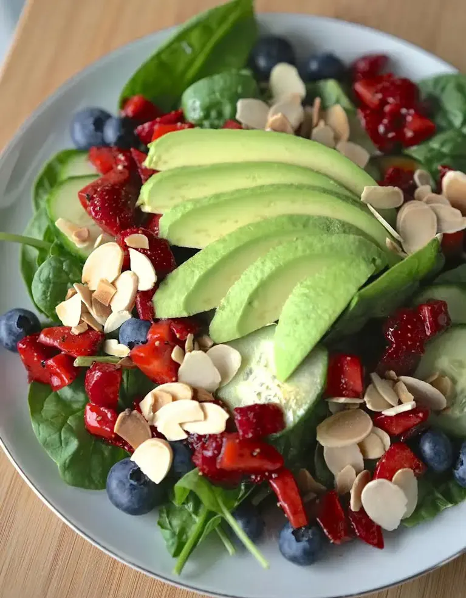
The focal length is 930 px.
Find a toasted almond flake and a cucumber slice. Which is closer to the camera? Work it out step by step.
Toasted almond flake: pixel (384, 503), depth ≈ 29.0 cm
Cucumber slice: pixel (72, 212), depth ≈ 34.2 cm
Comparison: 29.0 < 34.2
Closer: toasted almond flake
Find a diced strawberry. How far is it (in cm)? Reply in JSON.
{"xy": [72, 340], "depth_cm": 31.7}
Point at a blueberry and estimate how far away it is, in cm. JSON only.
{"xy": [133, 489], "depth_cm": 29.4}
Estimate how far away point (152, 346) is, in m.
0.304
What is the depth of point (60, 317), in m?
0.323
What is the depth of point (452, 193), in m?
0.342
